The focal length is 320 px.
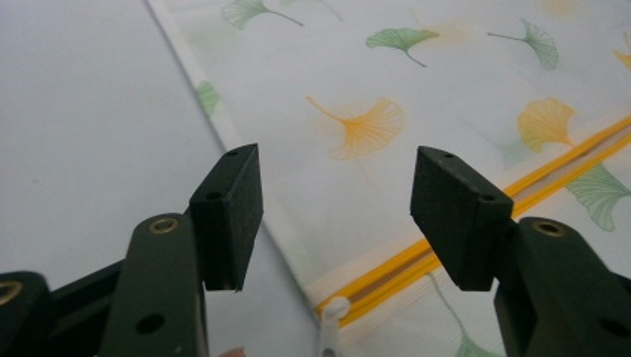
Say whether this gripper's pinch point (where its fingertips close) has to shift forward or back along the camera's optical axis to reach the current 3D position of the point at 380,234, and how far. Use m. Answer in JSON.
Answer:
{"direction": "forward", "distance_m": 0.052}

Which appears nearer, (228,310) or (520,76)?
(228,310)

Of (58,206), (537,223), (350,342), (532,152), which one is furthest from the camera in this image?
(532,152)

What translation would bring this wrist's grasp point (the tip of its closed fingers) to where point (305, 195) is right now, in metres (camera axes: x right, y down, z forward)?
(-0.010, 0.013, 0.060)

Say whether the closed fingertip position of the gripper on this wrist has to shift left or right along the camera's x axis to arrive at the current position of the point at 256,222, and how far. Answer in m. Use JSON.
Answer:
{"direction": "left", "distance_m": 0.024}

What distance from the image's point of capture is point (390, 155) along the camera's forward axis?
185 mm

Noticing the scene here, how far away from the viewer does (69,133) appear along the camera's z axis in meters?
0.181

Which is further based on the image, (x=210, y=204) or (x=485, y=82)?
(x=485, y=82)

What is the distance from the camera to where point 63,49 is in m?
0.213

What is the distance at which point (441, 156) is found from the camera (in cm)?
10.0

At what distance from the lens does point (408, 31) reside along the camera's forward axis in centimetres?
25.0

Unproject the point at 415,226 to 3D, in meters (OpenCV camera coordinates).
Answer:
(0.051, 0.024, 0.164)

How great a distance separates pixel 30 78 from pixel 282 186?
174mm

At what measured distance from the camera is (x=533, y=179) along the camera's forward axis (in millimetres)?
184

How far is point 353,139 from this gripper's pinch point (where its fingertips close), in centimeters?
8.5

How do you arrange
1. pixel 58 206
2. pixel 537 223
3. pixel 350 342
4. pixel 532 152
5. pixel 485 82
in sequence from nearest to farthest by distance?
pixel 537 223
pixel 350 342
pixel 58 206
pixel 532 152
pixel 485 82

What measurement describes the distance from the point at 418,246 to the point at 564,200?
9.3 centimetres

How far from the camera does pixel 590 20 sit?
0.941ft

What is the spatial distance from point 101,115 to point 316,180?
0.133 meters

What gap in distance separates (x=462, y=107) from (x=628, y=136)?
0.112 metres

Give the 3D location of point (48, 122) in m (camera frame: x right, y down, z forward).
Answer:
(-0.153, -0.032, 0.184)

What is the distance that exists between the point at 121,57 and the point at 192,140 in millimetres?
90

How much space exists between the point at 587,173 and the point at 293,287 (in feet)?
0.602

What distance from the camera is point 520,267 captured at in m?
0.068

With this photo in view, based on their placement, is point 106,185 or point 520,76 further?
point 520,76

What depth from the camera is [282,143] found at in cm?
18.4

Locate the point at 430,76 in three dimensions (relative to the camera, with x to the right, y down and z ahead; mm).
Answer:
(79, -70, 220)
